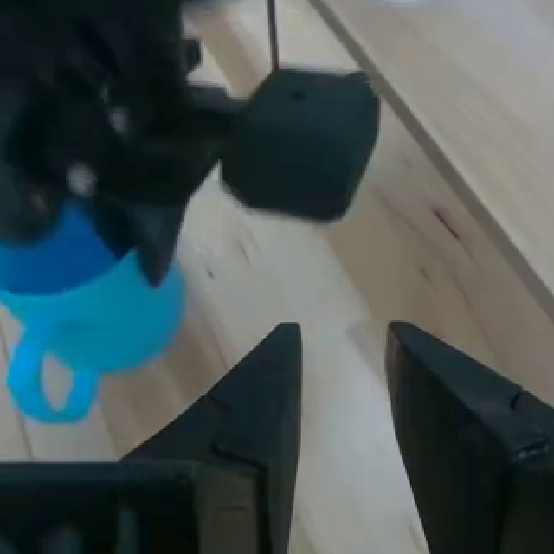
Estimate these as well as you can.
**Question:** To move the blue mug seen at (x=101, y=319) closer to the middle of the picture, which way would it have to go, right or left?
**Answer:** right

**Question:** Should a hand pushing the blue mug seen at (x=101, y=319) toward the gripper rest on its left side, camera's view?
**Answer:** yes

